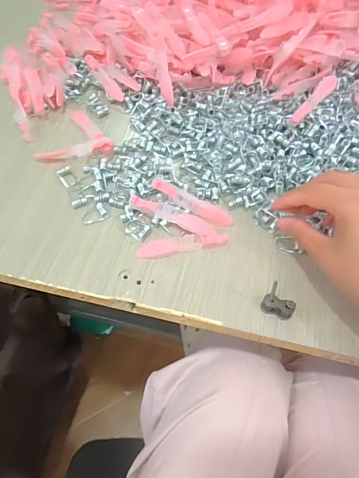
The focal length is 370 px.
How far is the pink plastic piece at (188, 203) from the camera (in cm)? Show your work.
Edges: (153, 179), (232, 225)
Real size ≈ 8.0 cm
Apparent size = sqrt((232 - 153)^2 + (225 - 179)^2) = 91 px
Depth = focal length * real size / apparent size = 370 * 8.0 / 91 = 32.5 cm
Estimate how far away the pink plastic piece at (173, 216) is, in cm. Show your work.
Edges: (130, 197), (216, 234)
Real size ≈ 8.1 cm
Apparent size = sqrt((216 - 130)^2 + (234 - 197)^2) = 94 px
Depth = focal length * real size / apparent size = 370 * 8.1 / 94 = 31.9 cm
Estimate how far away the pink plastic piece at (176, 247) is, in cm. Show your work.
Edges: (136, 252), (229, 236)
Real size ≈ 7.9 cm
Apparent size = sqrt((229 - 136)^2 + (252 - 236)^2) = 94 px
Depth = focal length * real size / apparent size = 370 * 7.9 / 94 = 31.1 cm
